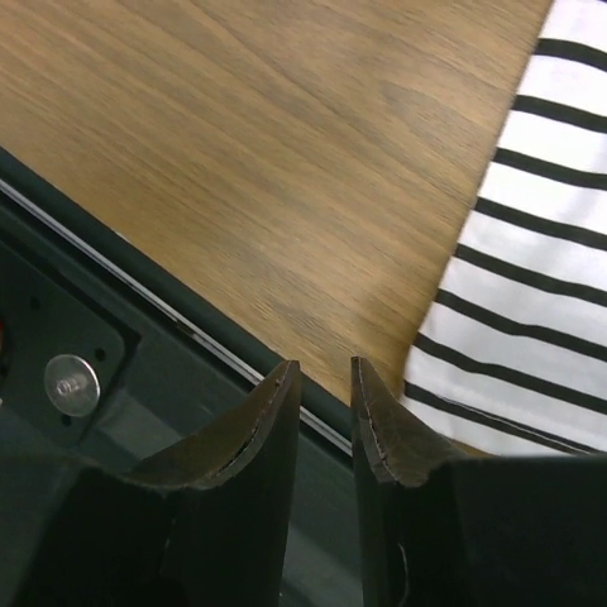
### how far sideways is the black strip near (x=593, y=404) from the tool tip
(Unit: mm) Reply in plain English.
Measured sideways from the fingers, the position of the black strip near (x=593, y=404) is 99 millimetres to the right.

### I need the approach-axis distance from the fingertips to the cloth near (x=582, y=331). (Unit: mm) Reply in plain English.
Looking down the gripper's axis, the fingertips are behind the cloth near (x=582, y=331) by 28 millimetres.

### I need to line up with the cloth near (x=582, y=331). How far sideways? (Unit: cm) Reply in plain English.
The left-right offset of the cloth near (x=582, y=331) with respect to the end effector is 9.3 centimetres to the right.

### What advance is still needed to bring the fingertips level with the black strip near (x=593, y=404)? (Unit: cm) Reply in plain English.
The axial distance from the jaws to the black strip near (x=593, y=404) is 0.9 centimetres.

